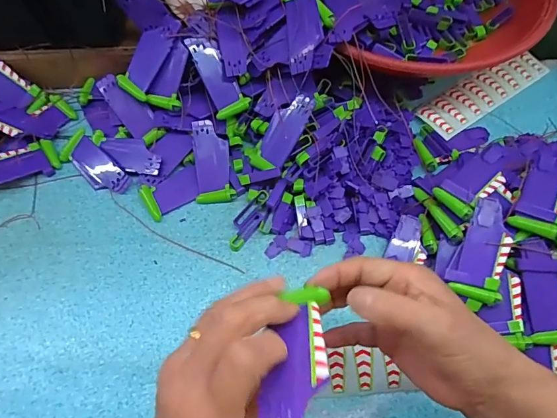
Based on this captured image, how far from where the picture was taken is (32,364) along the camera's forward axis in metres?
0.362

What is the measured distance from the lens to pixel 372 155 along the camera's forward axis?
0.416 metres

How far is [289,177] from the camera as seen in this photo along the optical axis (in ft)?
1.359

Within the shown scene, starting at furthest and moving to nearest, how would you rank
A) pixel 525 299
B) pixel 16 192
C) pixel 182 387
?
pixel 16 192 > pixel 525 299 > pixel 182 387

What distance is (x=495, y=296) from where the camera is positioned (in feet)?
1.130

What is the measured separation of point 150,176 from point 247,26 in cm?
18.8

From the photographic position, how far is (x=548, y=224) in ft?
1.137

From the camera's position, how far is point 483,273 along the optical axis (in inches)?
13.95

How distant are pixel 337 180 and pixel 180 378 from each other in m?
0.260

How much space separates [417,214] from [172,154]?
0.882 feet

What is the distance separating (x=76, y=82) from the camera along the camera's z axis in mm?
477

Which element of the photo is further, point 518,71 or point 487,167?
point 518,71

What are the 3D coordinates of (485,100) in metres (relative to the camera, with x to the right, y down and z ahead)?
(0.249, -0.130, 0.481)

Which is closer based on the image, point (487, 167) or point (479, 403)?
point (479, 403)

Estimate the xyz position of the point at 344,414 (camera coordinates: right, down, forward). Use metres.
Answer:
(0.057, 0.177, 0.346)

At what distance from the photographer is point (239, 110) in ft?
1.437

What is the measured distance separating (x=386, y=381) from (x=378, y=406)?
23 mm

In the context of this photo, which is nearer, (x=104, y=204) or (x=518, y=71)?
(x=104, y=204)

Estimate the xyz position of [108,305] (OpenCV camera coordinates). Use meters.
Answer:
(-0.165, 0.093, 0.387)

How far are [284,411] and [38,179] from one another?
1.273 ft

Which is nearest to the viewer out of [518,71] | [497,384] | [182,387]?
[182,387]

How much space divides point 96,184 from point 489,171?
40.7cm

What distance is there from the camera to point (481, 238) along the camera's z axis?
0.360 metres
